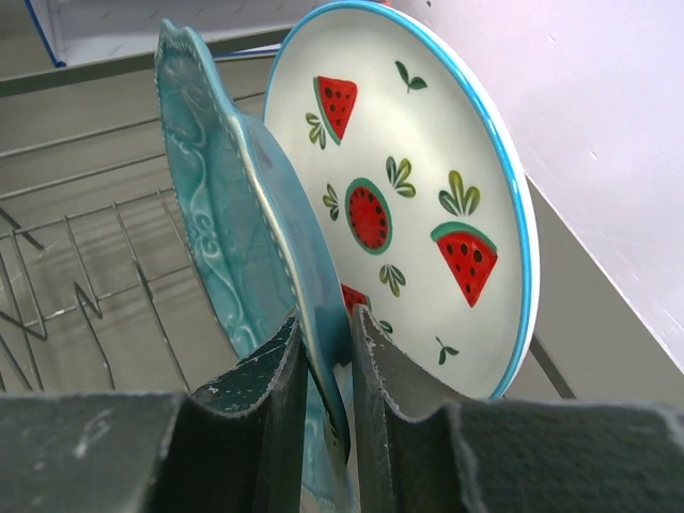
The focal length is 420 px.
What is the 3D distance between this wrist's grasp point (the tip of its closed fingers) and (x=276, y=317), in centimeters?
7.1

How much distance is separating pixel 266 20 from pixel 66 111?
201 millimetres

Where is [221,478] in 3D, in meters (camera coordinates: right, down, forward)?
(-0.012, 0.023, 0.043)

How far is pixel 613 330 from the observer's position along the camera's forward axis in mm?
356

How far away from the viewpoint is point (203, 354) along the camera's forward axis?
0.276 metres

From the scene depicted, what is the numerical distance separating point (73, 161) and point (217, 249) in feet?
0.507

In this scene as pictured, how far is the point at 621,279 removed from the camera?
14.56 inches

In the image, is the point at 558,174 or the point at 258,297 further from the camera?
the point at 558,174

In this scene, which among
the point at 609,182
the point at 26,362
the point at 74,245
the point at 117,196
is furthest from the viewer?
the point at 609,182

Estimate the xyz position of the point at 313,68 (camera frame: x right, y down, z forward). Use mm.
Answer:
(-13, -90, 197)

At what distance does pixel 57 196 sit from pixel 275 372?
0.955 ft

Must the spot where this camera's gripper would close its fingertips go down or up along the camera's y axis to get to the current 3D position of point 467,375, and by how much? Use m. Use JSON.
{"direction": "down", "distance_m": 0.028}

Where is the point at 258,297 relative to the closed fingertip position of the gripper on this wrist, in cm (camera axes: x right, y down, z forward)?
(-4.2, 0.0, 8.1)

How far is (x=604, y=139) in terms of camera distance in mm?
336

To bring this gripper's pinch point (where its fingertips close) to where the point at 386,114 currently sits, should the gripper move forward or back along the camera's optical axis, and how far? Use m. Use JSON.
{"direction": "forward", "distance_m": 0.022}

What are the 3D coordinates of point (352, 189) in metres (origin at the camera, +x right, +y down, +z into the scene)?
(0.005, -0.034, 0.205)

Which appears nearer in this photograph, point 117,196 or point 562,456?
point 562,456

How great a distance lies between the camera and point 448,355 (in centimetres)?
18.5

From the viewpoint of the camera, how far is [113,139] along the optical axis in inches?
12.78

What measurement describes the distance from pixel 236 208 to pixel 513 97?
0.302 metres

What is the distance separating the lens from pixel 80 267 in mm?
280

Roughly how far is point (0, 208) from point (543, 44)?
424 millimetres

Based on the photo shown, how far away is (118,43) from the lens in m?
0.351

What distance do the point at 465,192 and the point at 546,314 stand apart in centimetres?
24.3

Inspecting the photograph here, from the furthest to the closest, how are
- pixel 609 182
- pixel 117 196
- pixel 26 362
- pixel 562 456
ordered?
pixel 609 182 > pixel 117 196 > pixel 26 362 > pixel 562 456

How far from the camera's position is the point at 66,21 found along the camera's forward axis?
339 mm

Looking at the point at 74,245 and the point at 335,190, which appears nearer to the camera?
the point at 335,190
